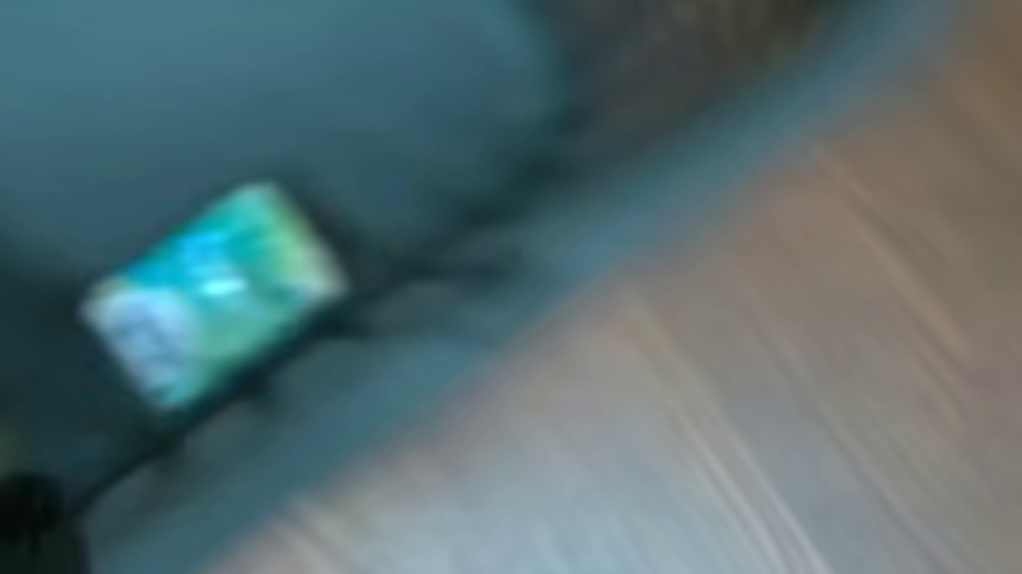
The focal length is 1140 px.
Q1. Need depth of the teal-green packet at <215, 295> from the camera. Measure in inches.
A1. 16.8 in

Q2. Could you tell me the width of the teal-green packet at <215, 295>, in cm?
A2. 5.9 cm

